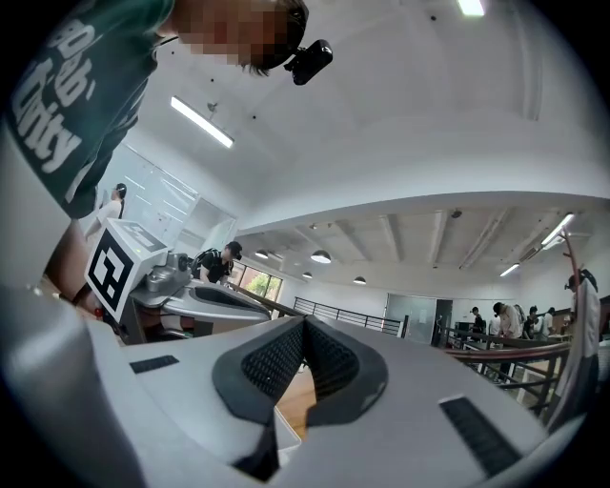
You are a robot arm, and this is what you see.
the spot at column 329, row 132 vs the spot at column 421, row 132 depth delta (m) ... 0.9
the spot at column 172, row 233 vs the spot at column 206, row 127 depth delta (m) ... 0.7
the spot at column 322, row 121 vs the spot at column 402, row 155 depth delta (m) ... 0.6
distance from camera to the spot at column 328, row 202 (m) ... 1.6
